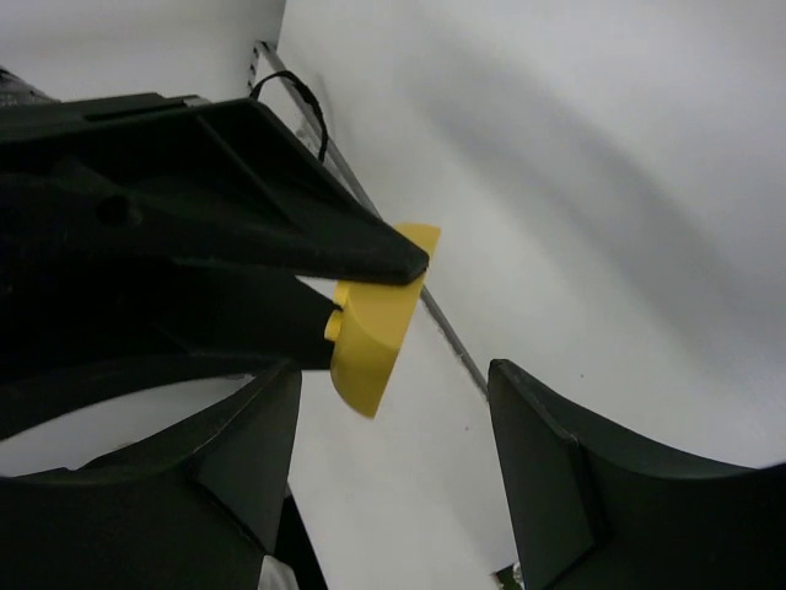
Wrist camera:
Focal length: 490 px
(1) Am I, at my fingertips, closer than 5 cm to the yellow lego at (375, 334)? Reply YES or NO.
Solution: YES
